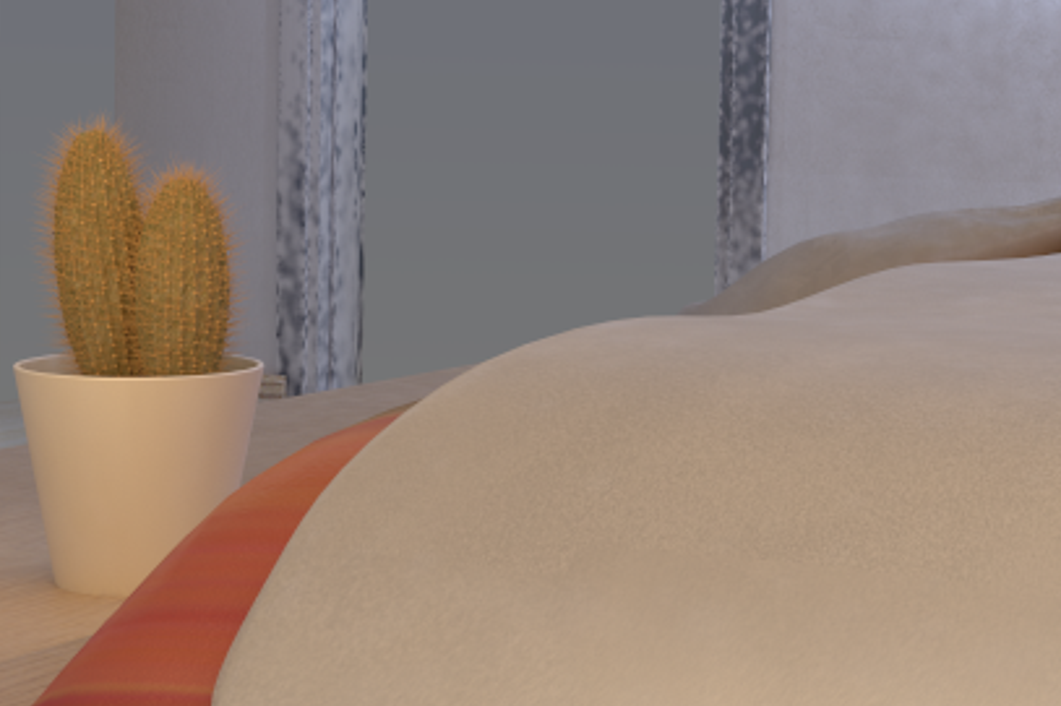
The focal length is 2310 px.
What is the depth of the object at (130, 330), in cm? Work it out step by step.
Opposite edges: (179, 170), (97, 596)
Actual span ≈ 26.1 cm
Span in the image = √((179 - 97)² + (596 - 170)²) = 434 px
Depth = focal length × actual span / span in the image = 2310 × 26.1 / 434 = 138.9 cm
